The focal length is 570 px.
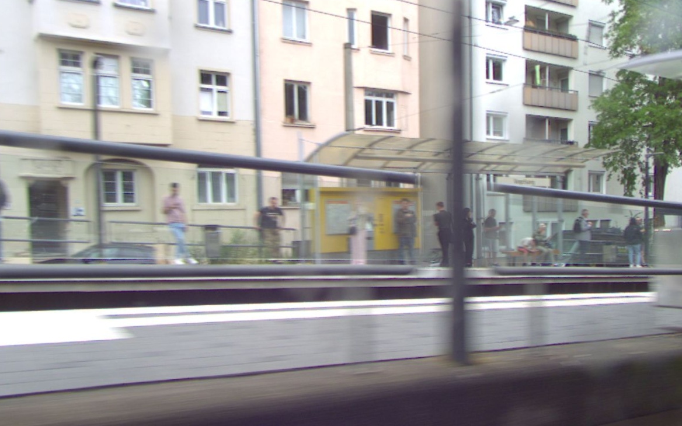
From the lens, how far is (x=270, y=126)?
24.1m

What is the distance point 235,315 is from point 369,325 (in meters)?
0.90

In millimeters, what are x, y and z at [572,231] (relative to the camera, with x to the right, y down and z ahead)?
(7306, 589, 18423)

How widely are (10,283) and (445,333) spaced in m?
9.32

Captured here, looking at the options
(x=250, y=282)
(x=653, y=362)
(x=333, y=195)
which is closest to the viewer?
(x=653, y=362)

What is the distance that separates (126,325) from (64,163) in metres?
18.9

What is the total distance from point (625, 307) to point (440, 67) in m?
3.08

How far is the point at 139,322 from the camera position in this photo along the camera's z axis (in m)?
3.14

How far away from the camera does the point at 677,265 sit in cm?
410

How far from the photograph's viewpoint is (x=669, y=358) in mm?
3524

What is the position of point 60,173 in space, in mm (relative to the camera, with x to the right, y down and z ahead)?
(-9839, -1317, 19968)

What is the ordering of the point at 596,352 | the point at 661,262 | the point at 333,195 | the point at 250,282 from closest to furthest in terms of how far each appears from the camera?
1. the point at 596,352
2. the point at 661,262
3. the point at 250,282
4. the point at 333,195

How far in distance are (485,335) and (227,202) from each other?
20476mm

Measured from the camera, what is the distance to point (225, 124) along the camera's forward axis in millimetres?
23051

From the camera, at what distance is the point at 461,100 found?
2797mm

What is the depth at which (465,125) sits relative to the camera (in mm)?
2837

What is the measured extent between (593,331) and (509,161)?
15.0 metres

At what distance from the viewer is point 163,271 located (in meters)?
10.4

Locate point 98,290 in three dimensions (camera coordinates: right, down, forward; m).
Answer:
(-4.48, 1.38, 10.42)

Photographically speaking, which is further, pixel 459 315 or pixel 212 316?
pixel 212 316

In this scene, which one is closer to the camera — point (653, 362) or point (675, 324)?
point (653, 362)

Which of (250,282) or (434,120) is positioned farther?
(250,282)

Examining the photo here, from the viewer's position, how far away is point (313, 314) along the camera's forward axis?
3730mm
